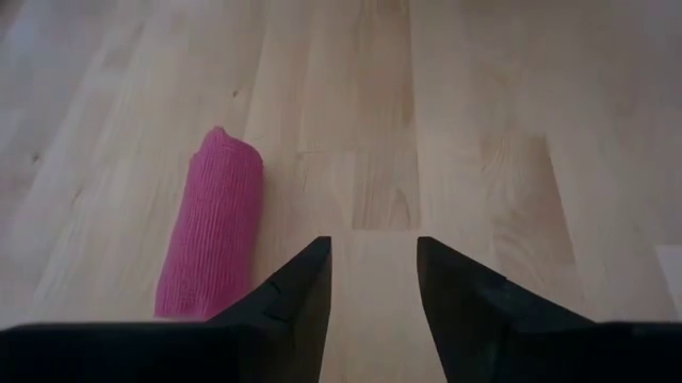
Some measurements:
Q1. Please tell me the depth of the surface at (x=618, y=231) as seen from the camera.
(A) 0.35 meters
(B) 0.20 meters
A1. B

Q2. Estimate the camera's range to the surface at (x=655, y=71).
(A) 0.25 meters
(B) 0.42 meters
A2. A

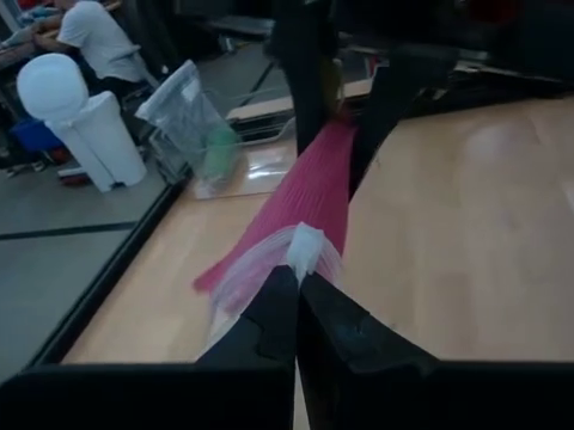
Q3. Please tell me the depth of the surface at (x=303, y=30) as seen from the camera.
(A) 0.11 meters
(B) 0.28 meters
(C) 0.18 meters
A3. C

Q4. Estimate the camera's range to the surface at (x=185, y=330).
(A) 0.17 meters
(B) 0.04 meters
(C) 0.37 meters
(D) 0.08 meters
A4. C

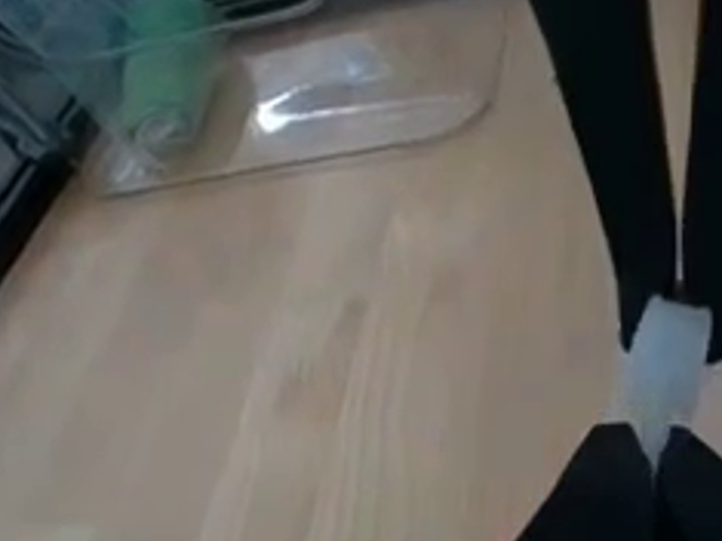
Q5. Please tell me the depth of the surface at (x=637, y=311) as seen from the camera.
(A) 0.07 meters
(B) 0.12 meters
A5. B

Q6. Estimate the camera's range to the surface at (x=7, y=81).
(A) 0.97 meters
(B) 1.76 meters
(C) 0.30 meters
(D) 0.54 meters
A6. D

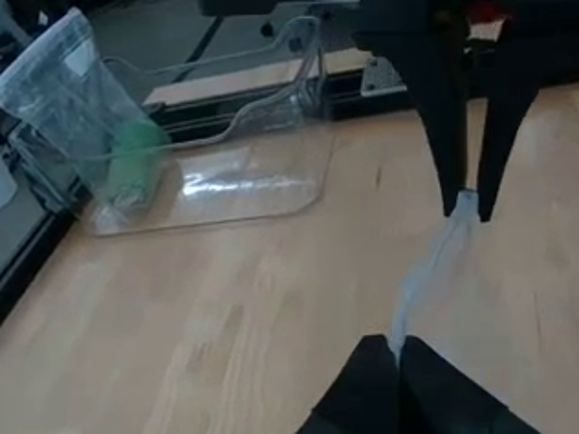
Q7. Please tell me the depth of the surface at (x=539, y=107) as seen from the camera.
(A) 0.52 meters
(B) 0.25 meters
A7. A

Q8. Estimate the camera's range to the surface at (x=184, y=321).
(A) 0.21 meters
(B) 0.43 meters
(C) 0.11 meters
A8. B

